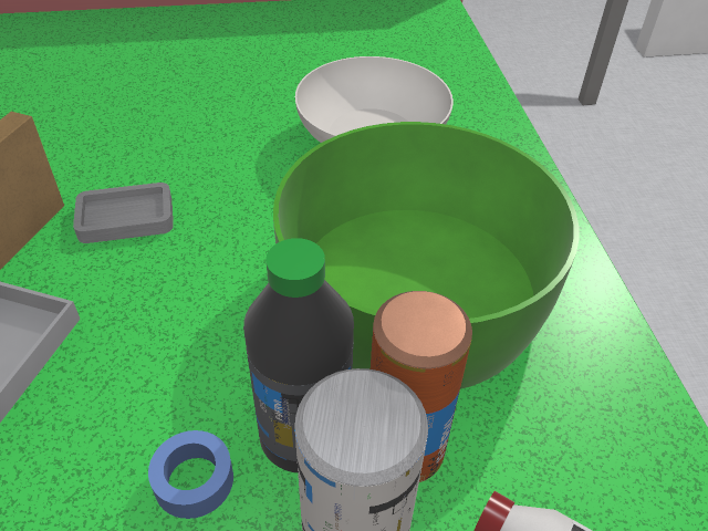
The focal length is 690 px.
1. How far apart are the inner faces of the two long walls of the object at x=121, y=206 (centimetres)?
4.2
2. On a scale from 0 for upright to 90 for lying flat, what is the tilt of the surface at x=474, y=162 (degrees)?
3
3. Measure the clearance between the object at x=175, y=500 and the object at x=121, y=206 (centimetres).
21.4
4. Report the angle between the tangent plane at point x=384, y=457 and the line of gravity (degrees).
90
